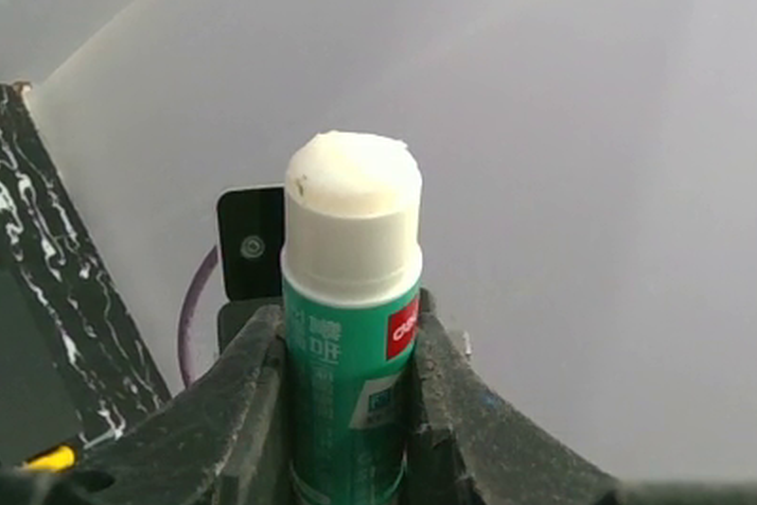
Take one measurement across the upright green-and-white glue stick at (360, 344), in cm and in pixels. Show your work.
Real span ≈ 1.8 cm
Endpoints: (288, 344), (413, 344)
Span in the image = 413 - 288 = 125 px
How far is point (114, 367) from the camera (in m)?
0.822
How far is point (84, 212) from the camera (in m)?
0.922
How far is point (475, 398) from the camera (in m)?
0.100
